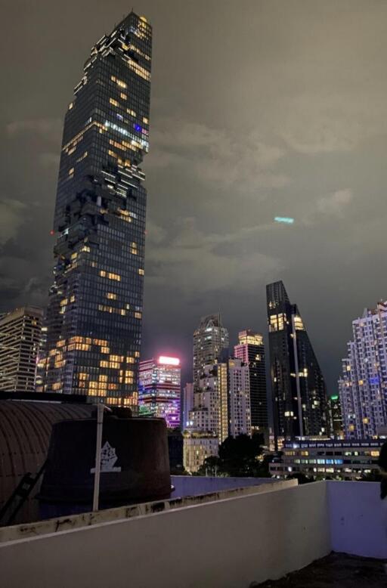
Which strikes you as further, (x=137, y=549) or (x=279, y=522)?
(x=279, y=522)

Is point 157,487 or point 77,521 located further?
point 157,487

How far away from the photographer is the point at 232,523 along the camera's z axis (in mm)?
7262

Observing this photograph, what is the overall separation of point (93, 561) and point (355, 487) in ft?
21.8

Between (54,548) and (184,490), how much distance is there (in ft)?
49.7

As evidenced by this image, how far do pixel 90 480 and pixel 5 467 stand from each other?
27.7ft

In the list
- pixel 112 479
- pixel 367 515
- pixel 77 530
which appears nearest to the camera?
pixel 77 530

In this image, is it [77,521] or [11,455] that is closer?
[77,521]

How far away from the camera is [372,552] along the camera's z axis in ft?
29.9

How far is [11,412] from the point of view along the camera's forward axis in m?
23.6

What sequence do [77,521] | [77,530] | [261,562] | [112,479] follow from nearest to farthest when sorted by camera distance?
[77,530]
[77,521]
[261,562]
[112,479]

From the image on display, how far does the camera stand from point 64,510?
41.2ft

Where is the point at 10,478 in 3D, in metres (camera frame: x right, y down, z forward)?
(-8.08, 8.15, 18.61)

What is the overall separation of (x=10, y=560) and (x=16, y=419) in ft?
66.2

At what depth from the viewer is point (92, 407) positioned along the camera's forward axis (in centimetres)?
3091

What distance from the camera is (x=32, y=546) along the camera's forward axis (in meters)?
4.75

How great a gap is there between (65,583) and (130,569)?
0.96 m

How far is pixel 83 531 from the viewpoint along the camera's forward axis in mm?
5176

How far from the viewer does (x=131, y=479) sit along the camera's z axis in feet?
43.2

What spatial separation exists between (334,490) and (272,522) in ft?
8.25

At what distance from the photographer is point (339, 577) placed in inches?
322

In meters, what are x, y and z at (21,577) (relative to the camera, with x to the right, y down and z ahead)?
(-1.90, 3.12, 4.64)

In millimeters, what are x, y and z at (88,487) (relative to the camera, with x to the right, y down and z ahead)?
(-3108, 5757, 12484)
